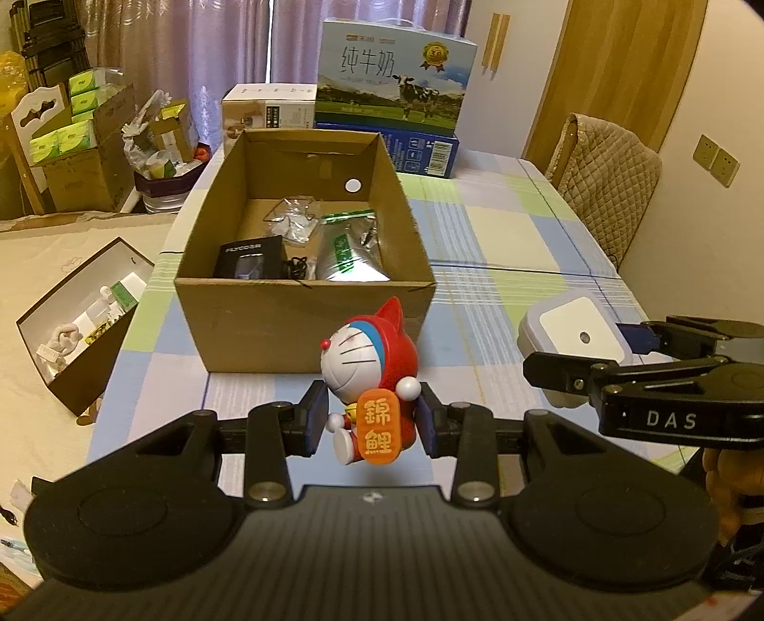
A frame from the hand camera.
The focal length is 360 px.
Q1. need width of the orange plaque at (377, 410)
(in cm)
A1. I'd put it at 1.6 centimeters.

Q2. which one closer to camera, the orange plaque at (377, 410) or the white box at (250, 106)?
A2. The orange plaque is nearer the lens.

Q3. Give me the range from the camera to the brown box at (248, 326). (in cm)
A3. Depth: 28.0 centimeters.

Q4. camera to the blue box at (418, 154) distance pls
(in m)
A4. Looks like 0.645 meters.

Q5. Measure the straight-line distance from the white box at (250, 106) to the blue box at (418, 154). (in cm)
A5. Straight line: 32.9 centimeters.

